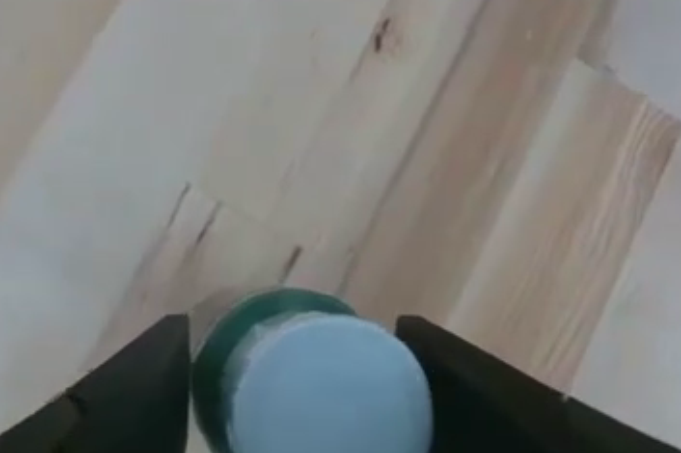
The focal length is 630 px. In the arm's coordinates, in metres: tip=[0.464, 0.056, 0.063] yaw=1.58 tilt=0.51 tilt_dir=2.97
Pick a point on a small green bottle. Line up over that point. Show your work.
Small green bottle: pixel (309, 403)
Spot straight below the gripper: (308, 341)
Offset right in the picture ≈ -0.006 m
Offset up in the picture ≈ -0.007 m
Picture right, in the arm's axes = (cos(yaw), sin(yaw)) = (cos(1.58), sin(1.58)) = (-0.009, 1.000)
Picture up, in the arm's axes = (-sin(yaw), cos(yaw)) = (-1.000, -0.009)
Move = offset right × picture right + offset up × picture up = -0.006 × (-0.009, 1.000) + (-0.007) × (-1.000, -0.009) = (0.007, -0.006) m
New position = tip + move = (0.464, 0.056) + (0.007, -0.006) = (0.471, 0.050) m
Length of the move = √(0.007² + (-0.006)²) = 0.009 m
Lined up before the move (within 0.02 m)? 0.009 < 0.02, so yes
